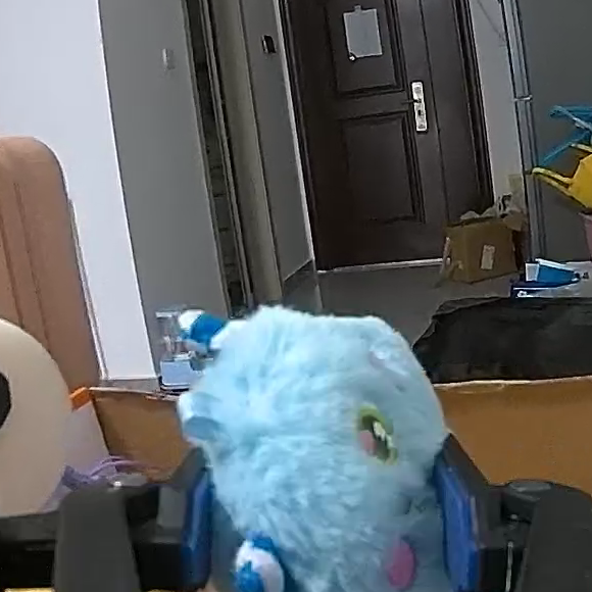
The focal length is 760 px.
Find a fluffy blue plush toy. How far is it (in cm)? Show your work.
Position in the image: (318, 426)
Opposite edges: (216, 509), (432, 468)
Size in pixels = sqrt((432 - 216)^2 + (509 - 468)^2) = 220 px
Real size: about 3.3 cm
Distance = focal length * real size / size in pixels = 760 * 3.3 / 220 = 11.4 cm
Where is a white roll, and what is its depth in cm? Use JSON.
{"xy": [18, 462], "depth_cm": 18.2}
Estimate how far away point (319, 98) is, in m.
4.682
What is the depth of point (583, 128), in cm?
236.5
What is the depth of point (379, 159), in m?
4.688
